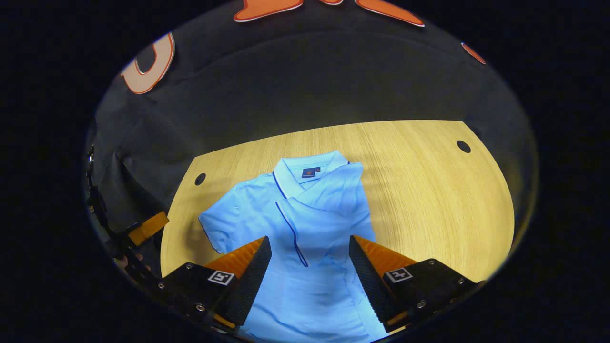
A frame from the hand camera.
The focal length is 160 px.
I'd like the distance from the camera to the spot at (213, 103). Measure in cm.
29.6 centimetres.
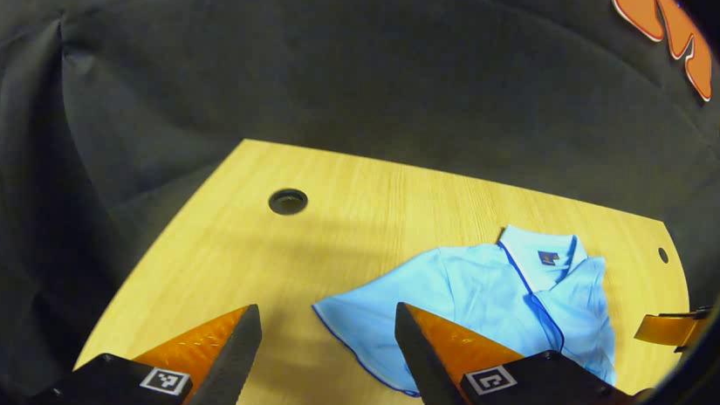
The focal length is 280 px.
I'd like the distance from the camera to the shirt @ (469, 298). Measure in cm.
27.0 centimetres.
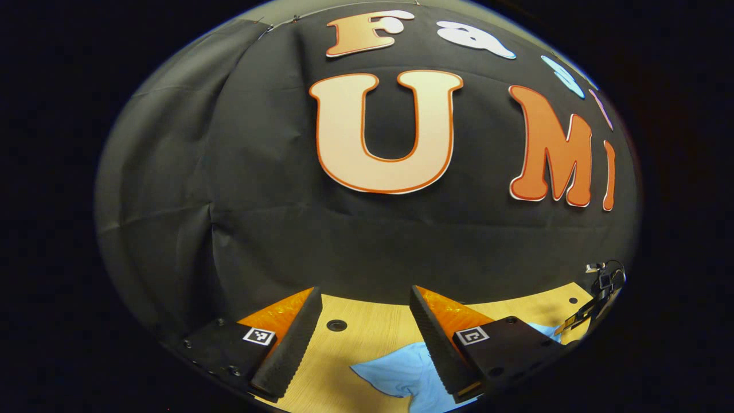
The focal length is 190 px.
I'd like the distance from the camera to the spot at (390, 160). Measure in cm.
36.0 centimetres.
